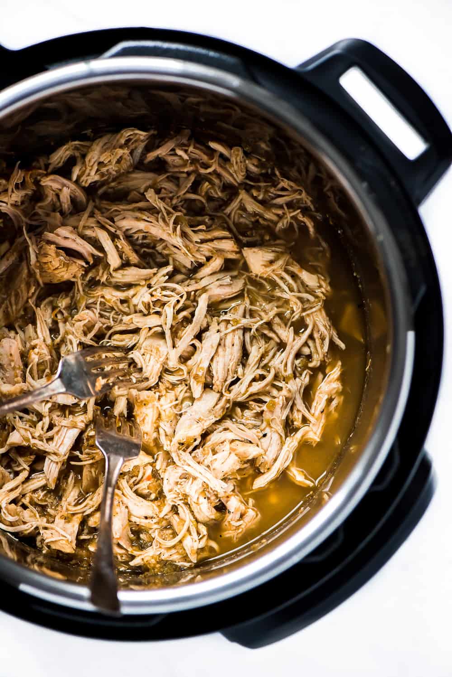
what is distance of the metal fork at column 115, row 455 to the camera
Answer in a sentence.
In this image, the depth of the metal fork at column 115, row 455 is roughly 0.399 meters.
